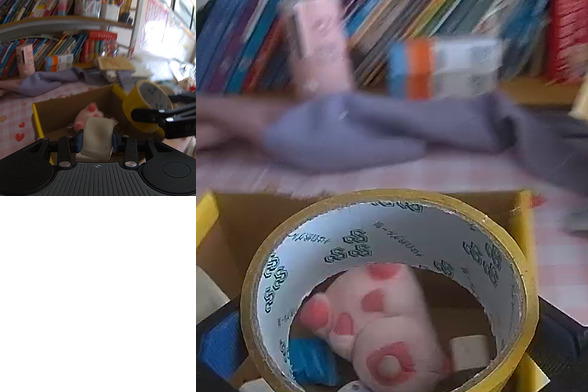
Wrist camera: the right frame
Is the bookshelf at column 403, row 15 or the plush paw at column 384, row 327 the nearer one? Tell me briefly. -> The plush paw is closer.
How far is the purple towel at column 378, row 136 from me, looking through this camera? (Unit: mm) Tell me briefly. -> Close to 554mm.
Now find how far the purple towel at column 378, row 136 is from the plush paw at column 384, row 327. (Unit: mm) Tell me briefly. -> Approximately 317mm.
Under 300mm from the camera, the yellow tape roll at column 391, row 229? Answer yes or no. -> Yes
